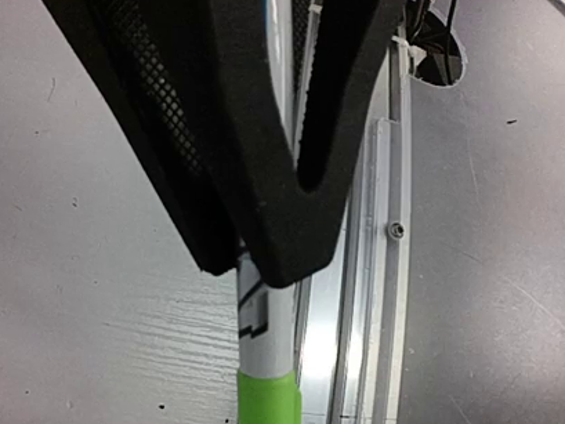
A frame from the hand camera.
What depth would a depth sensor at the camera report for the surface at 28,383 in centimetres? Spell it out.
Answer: twenty-one centimetres
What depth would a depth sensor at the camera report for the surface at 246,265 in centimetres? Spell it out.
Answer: eight centimetres
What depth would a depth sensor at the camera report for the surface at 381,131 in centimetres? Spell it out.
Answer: thirty-three centimetres
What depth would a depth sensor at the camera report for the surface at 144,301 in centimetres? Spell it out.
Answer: twenty-five centimetres
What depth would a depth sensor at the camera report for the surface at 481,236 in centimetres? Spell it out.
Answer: thirty-four centimetres
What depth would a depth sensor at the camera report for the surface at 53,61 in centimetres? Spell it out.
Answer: twenty-seven centimetres
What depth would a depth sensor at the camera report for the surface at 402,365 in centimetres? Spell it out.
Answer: twenty-eight centimetres
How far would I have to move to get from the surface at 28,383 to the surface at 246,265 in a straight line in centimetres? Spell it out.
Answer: twenty centimetres
